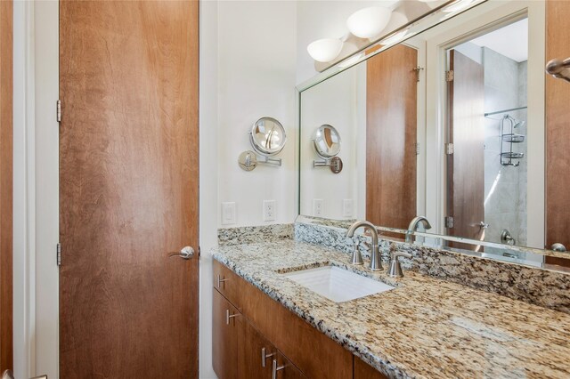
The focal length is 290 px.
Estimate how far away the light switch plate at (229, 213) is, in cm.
169.9
